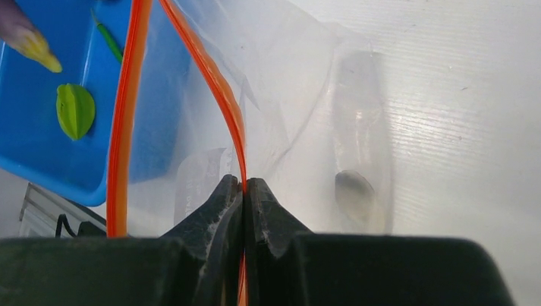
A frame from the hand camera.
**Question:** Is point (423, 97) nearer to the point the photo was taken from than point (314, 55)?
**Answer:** Yep

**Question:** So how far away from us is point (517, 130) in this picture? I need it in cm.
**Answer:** 29.5 cm

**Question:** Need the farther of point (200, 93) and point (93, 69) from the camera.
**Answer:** Point (93, 69)

